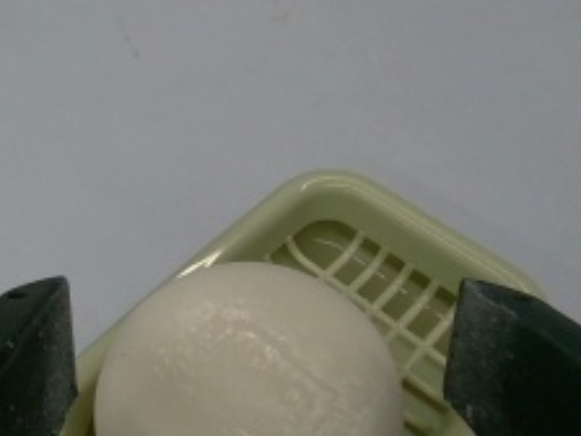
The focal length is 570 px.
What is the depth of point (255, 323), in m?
0.12
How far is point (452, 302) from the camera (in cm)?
15.9
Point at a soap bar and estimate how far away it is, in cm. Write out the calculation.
Position in the image: (247, 406)
Opposite edges: (94, 417), (400, 417)
Size in the image = 400 - 94 = 306 px
Real size ≈ 6.3 cm
Depth = focal length · real size / size in the image = 570 · 6.3 / 306 = 11.7 cm
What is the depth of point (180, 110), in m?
0.24
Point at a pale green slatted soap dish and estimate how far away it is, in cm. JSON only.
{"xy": [330, 227], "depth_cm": 17.5}
